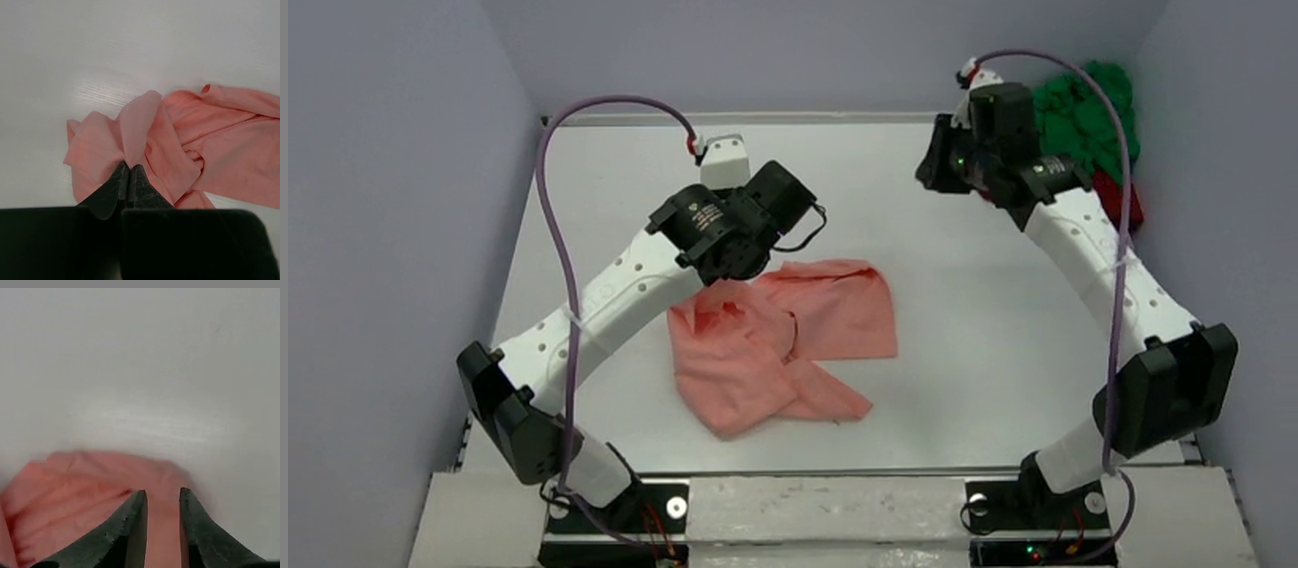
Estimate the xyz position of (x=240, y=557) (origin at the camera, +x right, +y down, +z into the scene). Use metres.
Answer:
(0.022, 0.029, 0.076)

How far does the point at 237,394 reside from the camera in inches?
14.36

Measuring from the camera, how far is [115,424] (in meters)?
0.413

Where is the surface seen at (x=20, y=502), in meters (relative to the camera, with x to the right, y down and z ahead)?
(-0.141, 0.089, 0.436)

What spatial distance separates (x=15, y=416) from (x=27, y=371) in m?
0.057

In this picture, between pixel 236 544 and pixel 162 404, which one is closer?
pixel 236 544

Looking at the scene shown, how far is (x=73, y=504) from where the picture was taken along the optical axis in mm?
409

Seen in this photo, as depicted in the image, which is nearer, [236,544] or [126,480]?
[236,544]

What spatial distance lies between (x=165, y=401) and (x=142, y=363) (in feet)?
0.166

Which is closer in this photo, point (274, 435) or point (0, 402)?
point (274, 435)

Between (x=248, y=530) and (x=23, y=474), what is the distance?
27.3cm

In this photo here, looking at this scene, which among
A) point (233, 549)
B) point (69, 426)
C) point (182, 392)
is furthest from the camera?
point (69, 426)

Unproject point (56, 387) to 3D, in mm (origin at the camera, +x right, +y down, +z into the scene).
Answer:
(-98, -47, 446)

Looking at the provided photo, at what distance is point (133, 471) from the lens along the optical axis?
373mm

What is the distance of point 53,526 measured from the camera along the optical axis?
1.333 feet

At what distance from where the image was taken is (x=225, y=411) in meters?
0.368

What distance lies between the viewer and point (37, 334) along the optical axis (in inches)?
18.21

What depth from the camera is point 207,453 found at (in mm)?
371

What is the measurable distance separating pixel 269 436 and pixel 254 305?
0.135m

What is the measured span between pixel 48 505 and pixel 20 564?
0.230 feet

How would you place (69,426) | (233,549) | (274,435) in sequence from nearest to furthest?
1. (233,549)
2. (274,435)
3. (69,426)

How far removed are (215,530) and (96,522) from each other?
30.7cm

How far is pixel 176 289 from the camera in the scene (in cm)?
39.9
